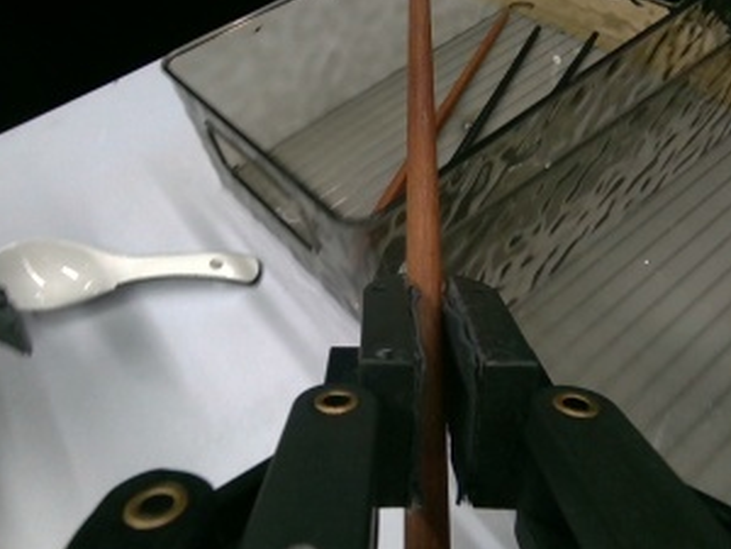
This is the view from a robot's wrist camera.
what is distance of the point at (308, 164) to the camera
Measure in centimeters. Around 30.7 centimeters.
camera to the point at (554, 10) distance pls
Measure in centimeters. Around 35.5 centimeters.
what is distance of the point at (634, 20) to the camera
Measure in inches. Around 12.6 inches.
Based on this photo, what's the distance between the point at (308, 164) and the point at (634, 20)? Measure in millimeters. Around 218 millimeters.
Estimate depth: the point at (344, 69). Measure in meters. Around 0.322 meters.
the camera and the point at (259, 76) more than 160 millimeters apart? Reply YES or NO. YES.
